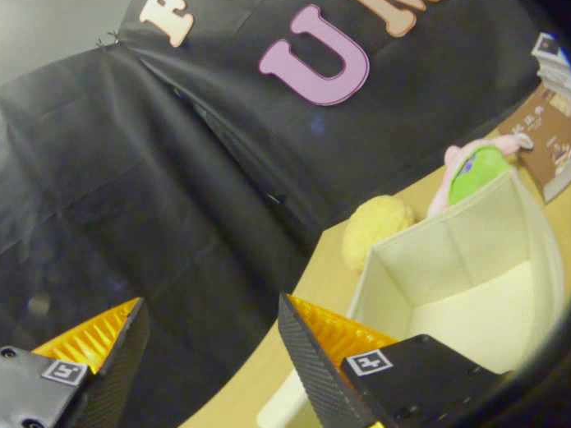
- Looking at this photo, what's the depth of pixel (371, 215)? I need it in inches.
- 21.2in.
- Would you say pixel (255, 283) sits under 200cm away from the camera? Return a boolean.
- True
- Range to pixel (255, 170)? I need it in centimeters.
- 100.7cm.
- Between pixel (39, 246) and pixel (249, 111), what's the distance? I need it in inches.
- 34.5in.
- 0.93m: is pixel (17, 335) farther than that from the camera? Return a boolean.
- False
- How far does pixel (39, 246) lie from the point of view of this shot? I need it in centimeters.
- 50.3cm.
